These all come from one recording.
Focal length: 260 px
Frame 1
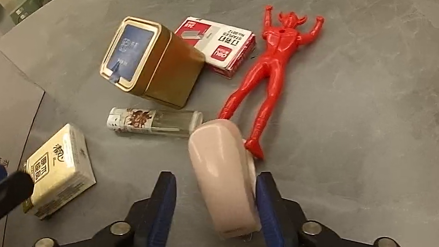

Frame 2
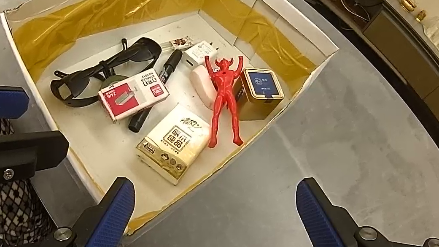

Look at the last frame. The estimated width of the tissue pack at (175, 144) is 5.4 cm.
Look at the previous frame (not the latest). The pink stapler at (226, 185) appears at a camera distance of 11.5 cm.
